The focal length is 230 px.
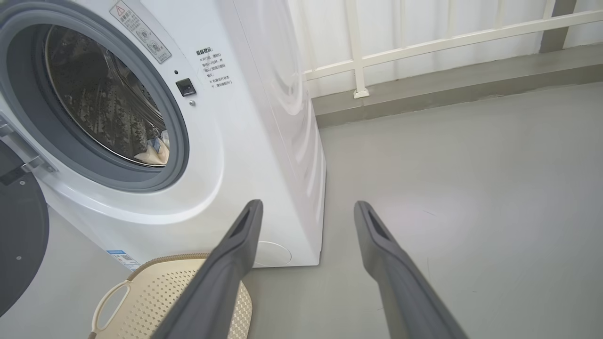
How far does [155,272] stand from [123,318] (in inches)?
3.98

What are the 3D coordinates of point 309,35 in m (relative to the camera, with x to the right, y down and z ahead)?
(0.034, -0.589, 1.007)

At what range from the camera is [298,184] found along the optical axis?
0.435m

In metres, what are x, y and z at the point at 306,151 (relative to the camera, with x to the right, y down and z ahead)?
(0.013, -0.041, 0.543)

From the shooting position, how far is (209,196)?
1.402 feet

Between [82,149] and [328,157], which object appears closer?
[82,149]

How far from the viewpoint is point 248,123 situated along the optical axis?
12.44 inches

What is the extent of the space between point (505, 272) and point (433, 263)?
120 mm

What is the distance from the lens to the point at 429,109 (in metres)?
1.006

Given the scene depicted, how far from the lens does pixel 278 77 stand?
0.401 m

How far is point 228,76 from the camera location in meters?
0.284

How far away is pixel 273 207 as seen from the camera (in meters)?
0.407

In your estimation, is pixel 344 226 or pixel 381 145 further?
pixel 381 145

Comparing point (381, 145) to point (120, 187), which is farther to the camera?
point (381, 145)

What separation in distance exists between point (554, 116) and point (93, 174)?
1.298 meters

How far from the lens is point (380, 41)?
1008 millimetres

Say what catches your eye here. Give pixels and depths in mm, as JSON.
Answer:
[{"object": "white railing", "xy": [358, 52], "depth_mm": 985}]

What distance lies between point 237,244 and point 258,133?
26.2cm
